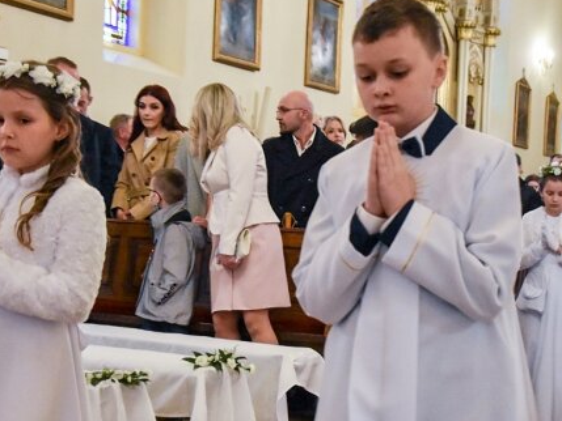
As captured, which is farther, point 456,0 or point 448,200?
point 456,0

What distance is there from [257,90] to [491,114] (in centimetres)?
840

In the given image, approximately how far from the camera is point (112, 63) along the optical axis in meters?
10.5

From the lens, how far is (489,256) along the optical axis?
2.28 metres

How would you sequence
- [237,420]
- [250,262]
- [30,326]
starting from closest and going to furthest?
[30,326]
[237,420]
[250,262]

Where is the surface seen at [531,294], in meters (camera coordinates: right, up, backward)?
(1.66, -0.56, -7.24)

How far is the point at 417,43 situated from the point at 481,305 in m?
0.56

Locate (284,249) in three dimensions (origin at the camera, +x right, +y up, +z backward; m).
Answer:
(0.02, -0.24, -6.91)

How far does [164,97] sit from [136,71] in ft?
12.3

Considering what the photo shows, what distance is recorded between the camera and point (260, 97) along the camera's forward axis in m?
12.5

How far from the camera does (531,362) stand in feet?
23.7

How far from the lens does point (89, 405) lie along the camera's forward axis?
311cm

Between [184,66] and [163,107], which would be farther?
[184,66]

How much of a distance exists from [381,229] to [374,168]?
0.13 meters

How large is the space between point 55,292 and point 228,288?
11.4ft

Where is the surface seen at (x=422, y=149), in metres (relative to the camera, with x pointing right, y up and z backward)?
(0.31, 0.13, -2.37)

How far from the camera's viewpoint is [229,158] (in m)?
6.12

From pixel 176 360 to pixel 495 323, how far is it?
2.98m

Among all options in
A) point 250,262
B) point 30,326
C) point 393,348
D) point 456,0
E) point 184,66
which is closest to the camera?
point 393,348

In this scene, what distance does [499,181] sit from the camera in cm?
235

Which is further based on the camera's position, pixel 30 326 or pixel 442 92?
pixel 442 92

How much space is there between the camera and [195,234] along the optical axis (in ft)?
21.9

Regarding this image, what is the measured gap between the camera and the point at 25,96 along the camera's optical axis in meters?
2.98
